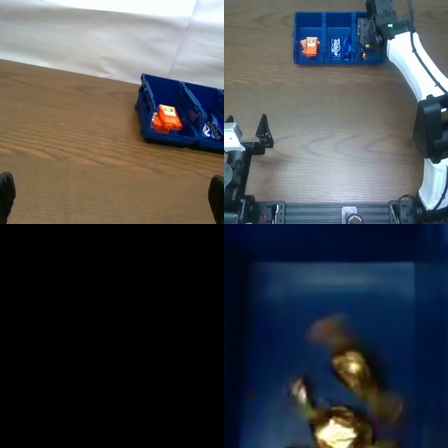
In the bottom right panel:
What's the range from the camera to the point at (302, 281)?
[a] 75 mm
[b] 136 mm
[c] 42 mm
[d] 246 mm
[d]
What depth does the camera see the point at (290, 389) at?
[a] 237 mm
[b] 381 mm
[a]
How far does the point at (329, 262) lie from the point of view of this shot?
[a] 246 mm
[b] 444 mm
[c] 137 mm
[a]
Please tell me the depth of the point at (299, 273) as seen from the camera.
[a] 247 mm
[b] 143 mm
[a]
Can you tell if the point at (409, 308) is more than 100 mm away from the camera?
[a] No
[b] Yes
[b]
What distance is the point at (307, 302) from the camera at?
[a] 245 mm
[b] 391 mm
[a]
Tell me the distance from the viewpoint to the point at (313, 252).
[a] 236 mm
[b] 502 mm
[a]
If you stretched a string from the point at (302, 281) straight to the point at (409, 308), how long would it be?
[a] 14 mm
[b] 34 mm
[c] 54 mm
[d] 22 mm
[c]
